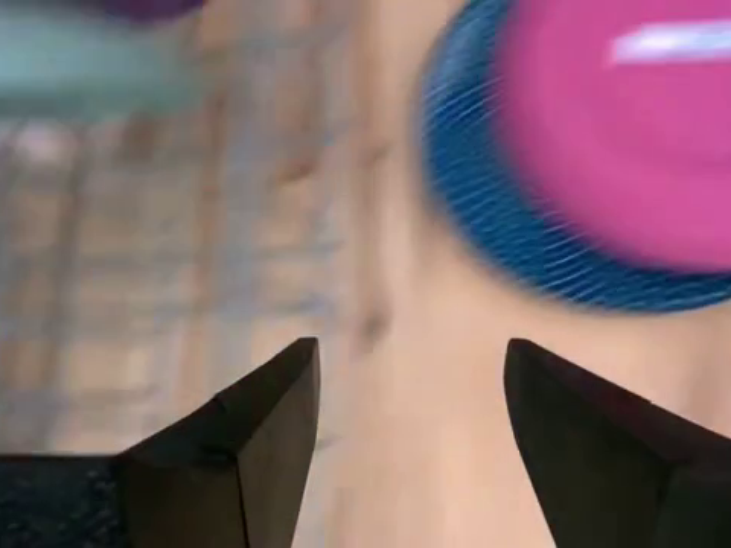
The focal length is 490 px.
real distance the point at (x=326, y=347) to the point at (x=515, y=373): 0.217 m
distance between the point at (x=230, y=192) and the point at (x=705, y=247): 0.272 m
viewer distance to the point at (x=705, y=247): 0.222 m
the point at (x=230, y=192) camera depth: 0.335 m
